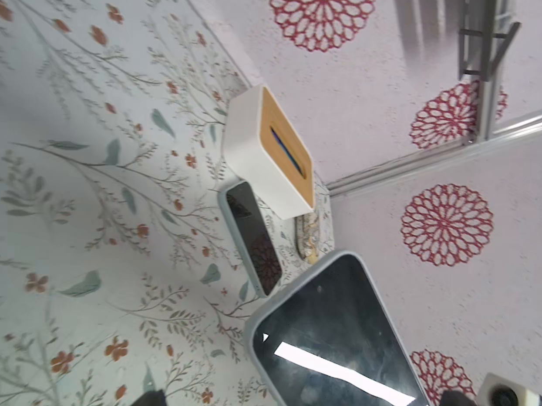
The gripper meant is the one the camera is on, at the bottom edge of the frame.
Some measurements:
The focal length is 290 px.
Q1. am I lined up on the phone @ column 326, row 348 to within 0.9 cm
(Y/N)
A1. N.

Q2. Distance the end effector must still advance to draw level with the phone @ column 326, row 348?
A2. 4.2 cm.

